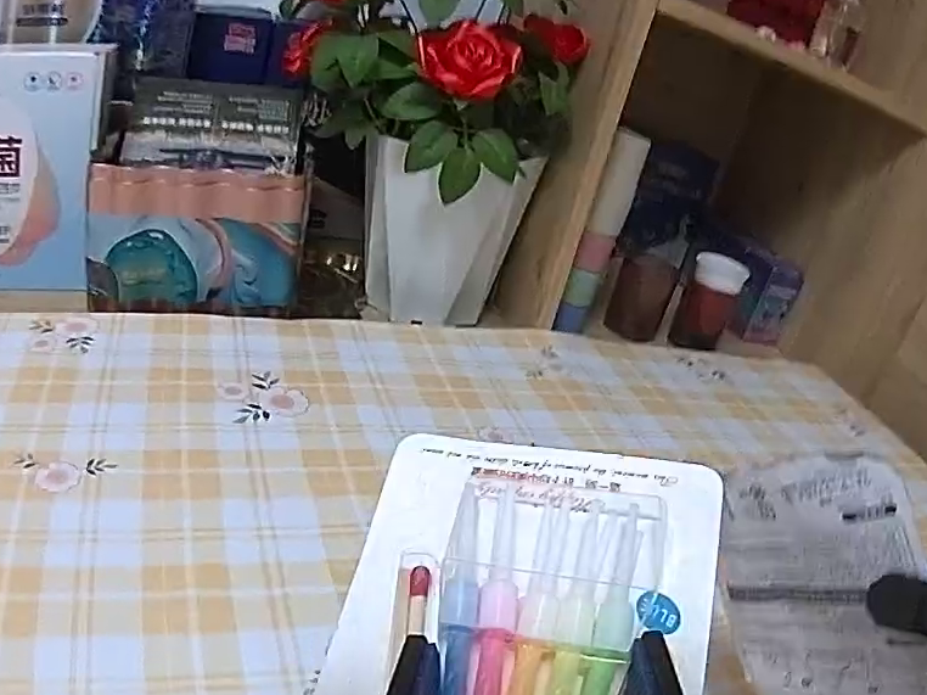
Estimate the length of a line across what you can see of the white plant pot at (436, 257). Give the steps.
Real span ≈ 13.8 cm
Edge pixels: (367, 226), (508, 244)
Apparent span = √((508 - 367)² + (244 - 226)²) = 142 px
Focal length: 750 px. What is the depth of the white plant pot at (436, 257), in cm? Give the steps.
Depth = focal length × real span / apparent span = 750 × 13.8 / 142 = 72.9 cm
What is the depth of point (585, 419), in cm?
62.6
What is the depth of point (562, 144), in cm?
68.2
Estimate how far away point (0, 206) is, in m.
0.544
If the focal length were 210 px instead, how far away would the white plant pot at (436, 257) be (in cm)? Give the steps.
Depth = focal length × real span / apparent span = 210 × 13.8 / 142 = 20.4 cm
